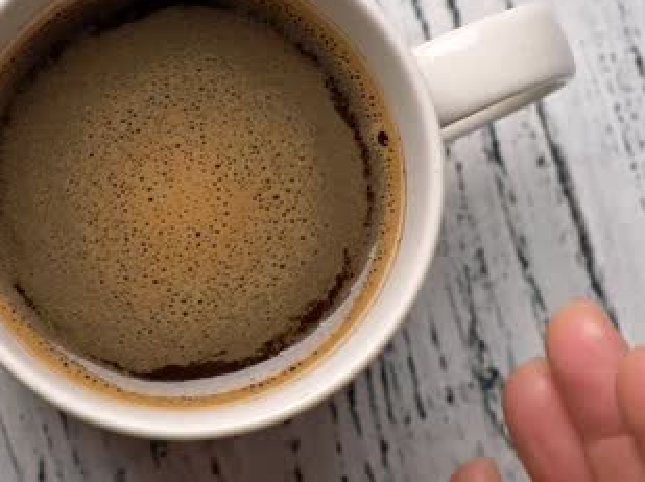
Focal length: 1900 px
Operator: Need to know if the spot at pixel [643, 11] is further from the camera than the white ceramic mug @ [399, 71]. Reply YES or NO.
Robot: YES
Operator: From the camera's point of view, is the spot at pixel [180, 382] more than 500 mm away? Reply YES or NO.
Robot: NO
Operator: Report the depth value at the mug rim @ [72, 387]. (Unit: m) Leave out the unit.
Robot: 0.331
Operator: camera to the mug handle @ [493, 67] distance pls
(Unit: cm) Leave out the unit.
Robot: 33.0
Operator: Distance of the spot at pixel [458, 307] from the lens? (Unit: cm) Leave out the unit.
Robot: 37.8
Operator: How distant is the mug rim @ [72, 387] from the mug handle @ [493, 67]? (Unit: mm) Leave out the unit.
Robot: 92
